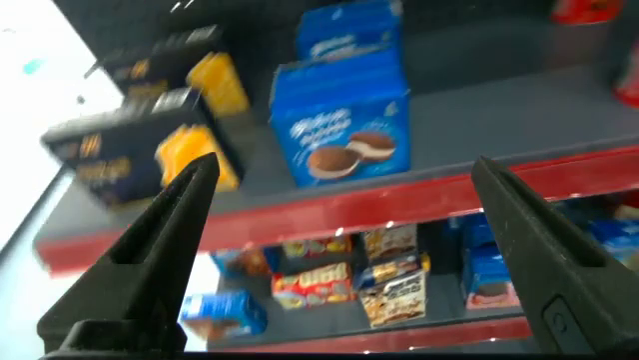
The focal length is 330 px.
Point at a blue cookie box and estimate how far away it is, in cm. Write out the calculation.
Position in the image: (342, 28)
Endpoints: (298, 34), (400, 22)
Size in the image = √((400 - 298)² + (34 - 22)²) = 103 px
Real size ≈ 11.3 cm
Distance = focal length · real size / size in the image = 330 · 11.3 / 103 = 36.2 cm
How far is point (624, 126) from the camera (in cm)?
28.1
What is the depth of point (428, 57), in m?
0.420
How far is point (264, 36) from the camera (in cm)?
50.9
